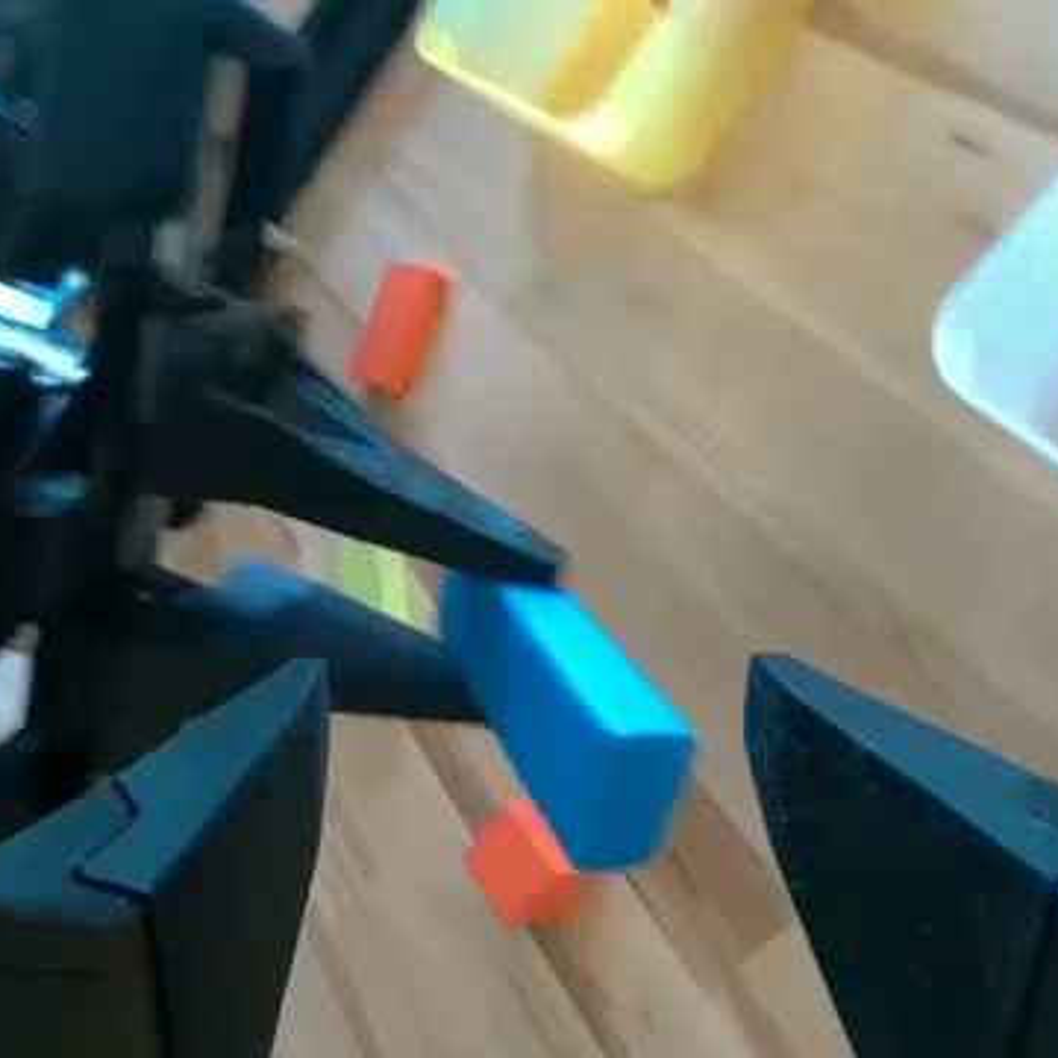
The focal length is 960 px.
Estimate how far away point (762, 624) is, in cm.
32.1
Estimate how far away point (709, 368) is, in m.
0.357
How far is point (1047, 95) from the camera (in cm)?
30.1
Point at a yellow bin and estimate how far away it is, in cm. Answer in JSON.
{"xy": [645, 83], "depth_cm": 33.7}
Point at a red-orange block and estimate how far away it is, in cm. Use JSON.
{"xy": [518, 865], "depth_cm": 32.4}
